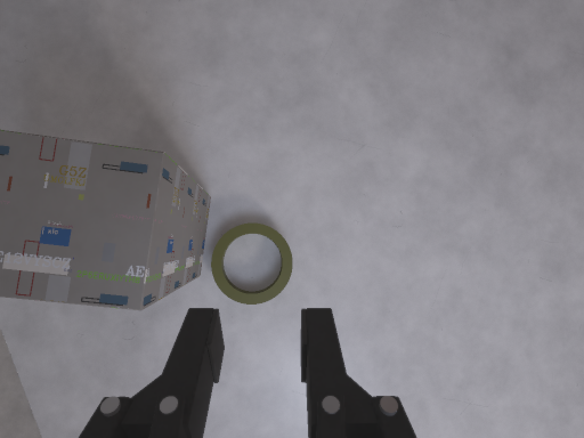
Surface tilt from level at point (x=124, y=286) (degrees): 0
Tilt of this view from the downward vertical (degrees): 7
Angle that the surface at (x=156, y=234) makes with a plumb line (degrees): 1
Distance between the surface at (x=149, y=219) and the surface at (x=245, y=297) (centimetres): 23
